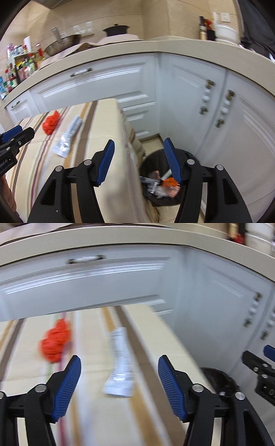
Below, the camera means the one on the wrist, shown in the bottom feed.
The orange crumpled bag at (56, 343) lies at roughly 25.0 cm from the camera.
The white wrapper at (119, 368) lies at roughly 22.8 cm from the camera.
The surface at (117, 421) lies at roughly 18.6 cm from the camera.
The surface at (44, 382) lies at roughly 21.5 cm from the camera.
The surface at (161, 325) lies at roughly 36.3 cm from the camera.
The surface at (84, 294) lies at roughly 50.0 cm from the camera.
